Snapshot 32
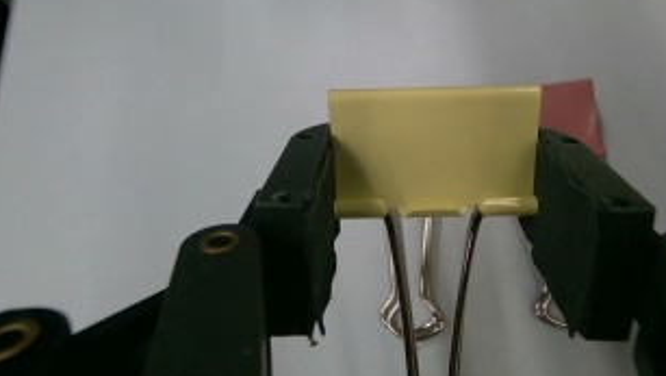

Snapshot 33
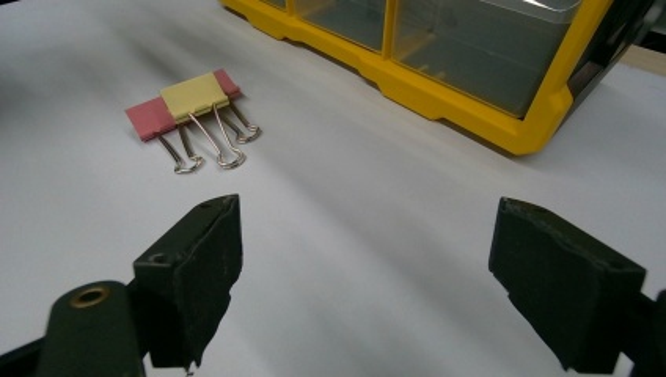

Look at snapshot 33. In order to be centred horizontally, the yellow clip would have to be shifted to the right.
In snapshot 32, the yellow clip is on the right.
